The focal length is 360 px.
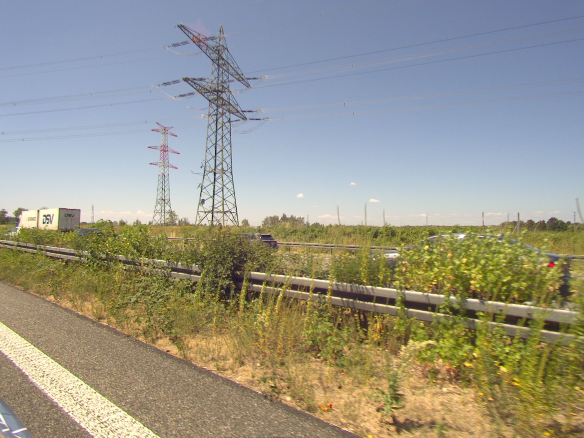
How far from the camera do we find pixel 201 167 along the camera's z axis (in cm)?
6653

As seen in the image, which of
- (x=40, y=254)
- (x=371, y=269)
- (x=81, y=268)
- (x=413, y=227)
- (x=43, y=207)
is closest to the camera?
(x=371, y=269)

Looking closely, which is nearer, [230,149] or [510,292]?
[510,292]

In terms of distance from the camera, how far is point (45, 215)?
1892 inches

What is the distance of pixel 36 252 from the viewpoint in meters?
12.3

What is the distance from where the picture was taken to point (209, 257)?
7147mm

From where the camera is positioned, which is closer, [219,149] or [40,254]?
[40,254]

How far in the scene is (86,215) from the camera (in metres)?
45.1

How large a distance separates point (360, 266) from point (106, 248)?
667 cm

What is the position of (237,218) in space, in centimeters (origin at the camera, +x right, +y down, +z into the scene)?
(-1052, -10, 6946)

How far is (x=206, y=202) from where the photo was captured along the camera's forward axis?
65.5 metres

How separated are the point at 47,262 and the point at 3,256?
10.6 ft

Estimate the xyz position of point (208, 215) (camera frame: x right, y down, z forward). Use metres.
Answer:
(-15.15, -0.68, 64.95)

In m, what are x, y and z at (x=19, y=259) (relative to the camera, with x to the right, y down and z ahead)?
(-9.43, 1.36, 12.25)

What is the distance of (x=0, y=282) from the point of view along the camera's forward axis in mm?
9190

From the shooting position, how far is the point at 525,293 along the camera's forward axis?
11.1 ft

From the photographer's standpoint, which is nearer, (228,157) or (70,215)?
(70,215)

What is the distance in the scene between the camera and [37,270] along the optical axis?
32.5 feet

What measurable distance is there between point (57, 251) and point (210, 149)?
57907 millimetres

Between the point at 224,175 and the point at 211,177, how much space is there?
98.1 inches

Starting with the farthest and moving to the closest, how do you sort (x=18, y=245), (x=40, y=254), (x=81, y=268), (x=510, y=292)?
(x=18, y=245) > (x=40, y=254) > (x=81, y=268) > (x=510, y=292)

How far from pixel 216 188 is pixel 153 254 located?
58833 millimetres

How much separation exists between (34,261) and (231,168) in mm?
59219
